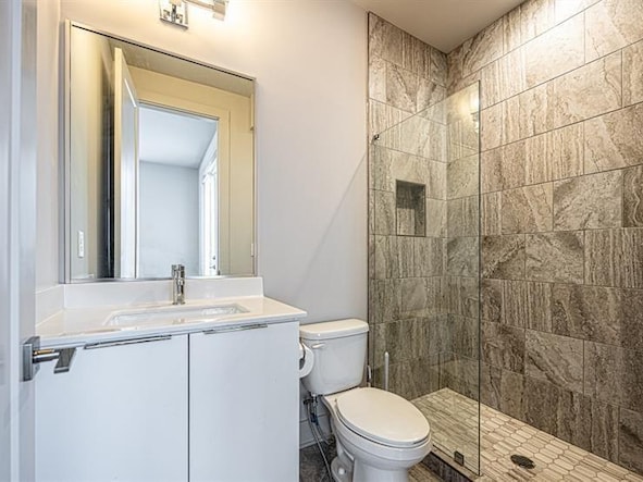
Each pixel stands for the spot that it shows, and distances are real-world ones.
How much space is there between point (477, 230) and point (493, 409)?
1303mm

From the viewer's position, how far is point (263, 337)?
1238mm

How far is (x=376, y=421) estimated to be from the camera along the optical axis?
1361mm

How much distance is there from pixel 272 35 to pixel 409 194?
1251mm

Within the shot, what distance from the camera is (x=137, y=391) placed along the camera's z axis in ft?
3.34

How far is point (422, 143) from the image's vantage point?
6.90 feet

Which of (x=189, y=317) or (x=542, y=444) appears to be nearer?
(x=189, y=317)

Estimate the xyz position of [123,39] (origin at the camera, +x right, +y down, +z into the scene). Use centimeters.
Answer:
(-90, -91, 144)

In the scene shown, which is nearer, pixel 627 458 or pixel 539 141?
pixel 627 458

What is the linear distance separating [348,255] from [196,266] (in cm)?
92

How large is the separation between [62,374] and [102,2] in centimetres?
152

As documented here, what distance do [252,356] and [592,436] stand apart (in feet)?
6.24

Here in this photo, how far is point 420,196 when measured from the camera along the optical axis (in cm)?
212

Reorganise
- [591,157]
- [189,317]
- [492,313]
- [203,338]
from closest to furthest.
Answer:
[203,338]
[189,317]
[591,157]
[492,313]

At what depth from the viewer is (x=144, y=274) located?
1483 millimetres

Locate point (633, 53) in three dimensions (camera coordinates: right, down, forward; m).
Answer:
(1.57, -0.94, 1.62)

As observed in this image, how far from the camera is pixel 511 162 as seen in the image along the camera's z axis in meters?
2.14

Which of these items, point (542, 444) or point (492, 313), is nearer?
point (542, 444)

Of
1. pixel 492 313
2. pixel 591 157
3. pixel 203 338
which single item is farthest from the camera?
pixel 492 313

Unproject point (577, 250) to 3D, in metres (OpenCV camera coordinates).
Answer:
(1.46, 0.06, 1.83)

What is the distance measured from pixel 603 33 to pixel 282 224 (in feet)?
6.61

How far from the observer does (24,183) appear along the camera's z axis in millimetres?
586

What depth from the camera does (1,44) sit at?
49cm
